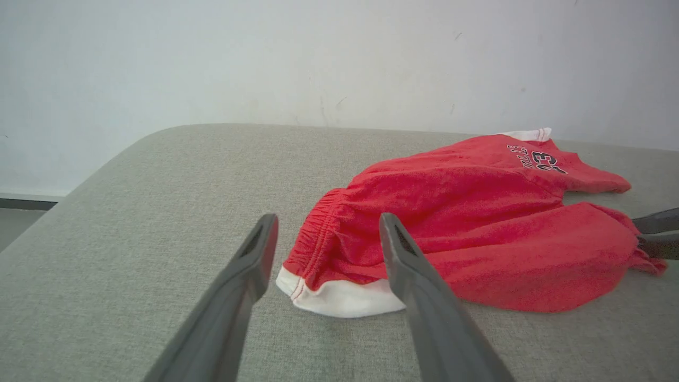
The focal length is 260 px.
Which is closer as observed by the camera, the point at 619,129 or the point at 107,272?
the point at 107,272

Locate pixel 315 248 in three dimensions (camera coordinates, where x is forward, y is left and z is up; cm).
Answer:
(16.0, 1.4, -3.9)

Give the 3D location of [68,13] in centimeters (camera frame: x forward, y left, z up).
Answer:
(45.5, 50.7, 32.3)

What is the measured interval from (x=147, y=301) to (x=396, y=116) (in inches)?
20.03

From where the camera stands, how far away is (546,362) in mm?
149

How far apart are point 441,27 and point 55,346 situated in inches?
23.51

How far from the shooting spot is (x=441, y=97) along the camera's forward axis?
52.6cm

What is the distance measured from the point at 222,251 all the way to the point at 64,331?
4.27 inches

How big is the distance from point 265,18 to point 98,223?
1.331 ft

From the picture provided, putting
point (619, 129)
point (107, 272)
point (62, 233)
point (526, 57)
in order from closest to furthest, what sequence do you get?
point (107, 272)
point (62, 233)
point (526, 57)
point (619, 129)

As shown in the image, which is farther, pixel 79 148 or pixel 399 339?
pixel 79 148

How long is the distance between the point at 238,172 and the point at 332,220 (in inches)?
6.76

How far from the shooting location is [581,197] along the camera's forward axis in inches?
10.41

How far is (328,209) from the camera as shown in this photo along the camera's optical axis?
0.17m

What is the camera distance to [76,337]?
0.16m

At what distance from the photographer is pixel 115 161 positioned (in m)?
0.34

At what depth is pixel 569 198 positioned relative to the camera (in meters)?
0.26

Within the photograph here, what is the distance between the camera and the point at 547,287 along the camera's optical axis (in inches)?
6.49

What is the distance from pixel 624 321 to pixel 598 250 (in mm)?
55

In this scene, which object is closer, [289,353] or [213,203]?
[289,353]

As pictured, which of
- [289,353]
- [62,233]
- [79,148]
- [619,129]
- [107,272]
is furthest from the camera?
[79,148]

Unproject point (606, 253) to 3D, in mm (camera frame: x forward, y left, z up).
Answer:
(162, -172, -44)

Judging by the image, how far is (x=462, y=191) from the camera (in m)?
0.21
